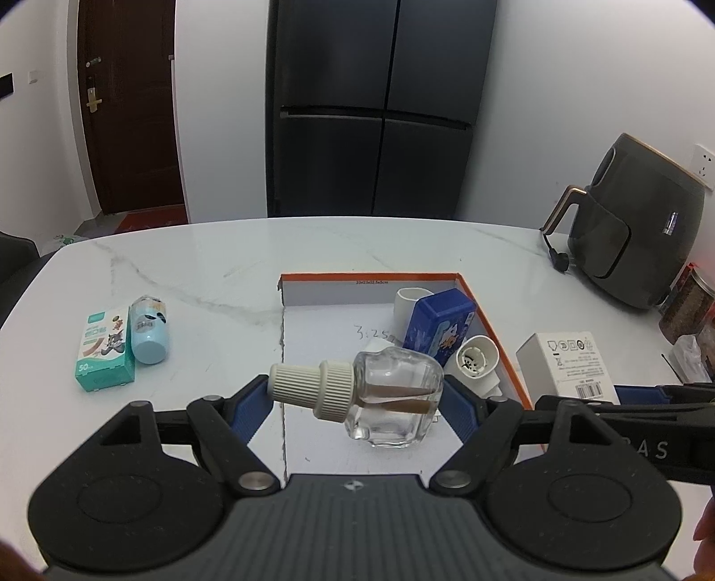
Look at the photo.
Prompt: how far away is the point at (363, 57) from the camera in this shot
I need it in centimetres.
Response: 97.9 cm

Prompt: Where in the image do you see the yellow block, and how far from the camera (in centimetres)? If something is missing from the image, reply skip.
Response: skip

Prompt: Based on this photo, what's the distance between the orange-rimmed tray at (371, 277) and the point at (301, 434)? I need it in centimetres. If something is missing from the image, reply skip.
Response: 20.4 cm

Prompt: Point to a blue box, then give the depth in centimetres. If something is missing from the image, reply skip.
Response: (440, 326), 30.3 cm

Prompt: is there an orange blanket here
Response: No

